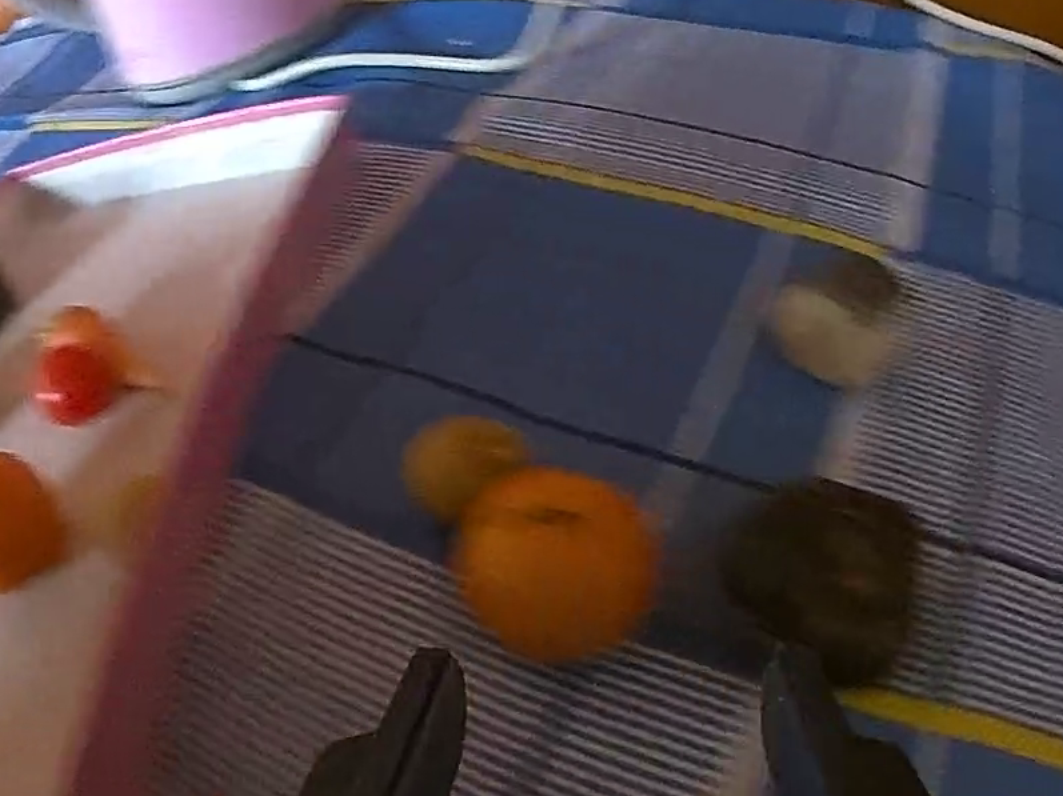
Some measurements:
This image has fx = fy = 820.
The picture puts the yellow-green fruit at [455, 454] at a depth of 18.9 cm.
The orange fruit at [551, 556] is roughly 4.2 cm across.
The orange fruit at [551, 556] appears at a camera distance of 15.8 cm.
